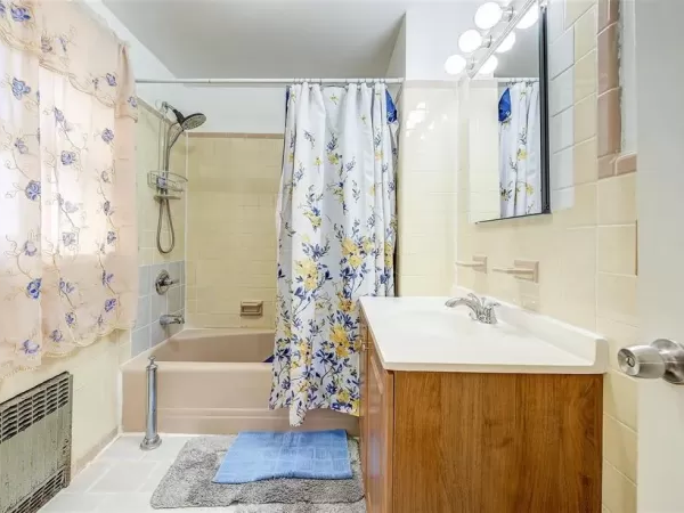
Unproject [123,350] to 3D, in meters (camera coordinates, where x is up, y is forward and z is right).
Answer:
(-0.51, 2.04, -1.19)

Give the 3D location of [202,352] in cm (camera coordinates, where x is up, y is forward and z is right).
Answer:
(-69, 268, -100)

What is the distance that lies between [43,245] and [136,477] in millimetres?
1066

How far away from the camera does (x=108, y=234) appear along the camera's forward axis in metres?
1.69

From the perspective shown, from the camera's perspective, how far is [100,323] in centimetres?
166

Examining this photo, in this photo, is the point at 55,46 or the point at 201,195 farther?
the point at 201,195

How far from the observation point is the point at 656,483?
49 cm

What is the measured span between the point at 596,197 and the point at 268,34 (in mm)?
2005

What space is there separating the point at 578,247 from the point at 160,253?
7.73ft

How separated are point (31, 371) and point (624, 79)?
206 cm

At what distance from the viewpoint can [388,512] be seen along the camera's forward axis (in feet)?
2.70

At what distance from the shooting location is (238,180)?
2918 mm

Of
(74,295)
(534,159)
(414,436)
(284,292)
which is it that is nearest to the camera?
(414,436)

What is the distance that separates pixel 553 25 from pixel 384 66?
1.61 metres

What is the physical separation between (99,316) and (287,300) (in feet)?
2.78

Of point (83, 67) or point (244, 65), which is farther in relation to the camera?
point (244, 65)

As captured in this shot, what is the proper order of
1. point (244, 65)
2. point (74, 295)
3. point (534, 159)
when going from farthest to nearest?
1. point (244, 65)
2. point (74, 295)
3. point (534, 159)

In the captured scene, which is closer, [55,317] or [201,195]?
[55,317]

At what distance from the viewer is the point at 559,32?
3.63ft

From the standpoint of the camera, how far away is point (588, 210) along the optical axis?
957 mm

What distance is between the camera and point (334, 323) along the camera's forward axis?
76.6 inches

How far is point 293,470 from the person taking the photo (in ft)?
5.48

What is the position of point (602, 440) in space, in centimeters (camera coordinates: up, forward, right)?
(-41, 85, 58)
